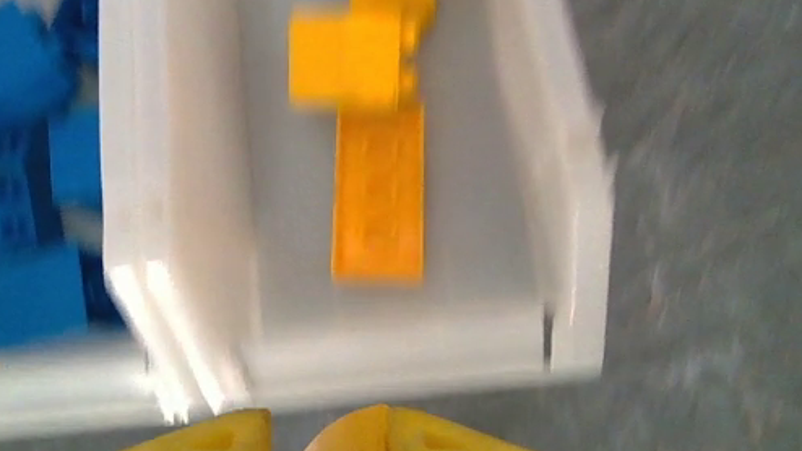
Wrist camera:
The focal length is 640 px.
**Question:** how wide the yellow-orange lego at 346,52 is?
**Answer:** 0.038 metres

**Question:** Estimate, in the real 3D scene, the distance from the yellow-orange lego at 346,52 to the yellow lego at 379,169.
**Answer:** 0.043 metres

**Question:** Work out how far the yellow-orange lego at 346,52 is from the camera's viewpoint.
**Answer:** 0.213 metres

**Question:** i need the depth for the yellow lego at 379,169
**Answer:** 0.228 metres

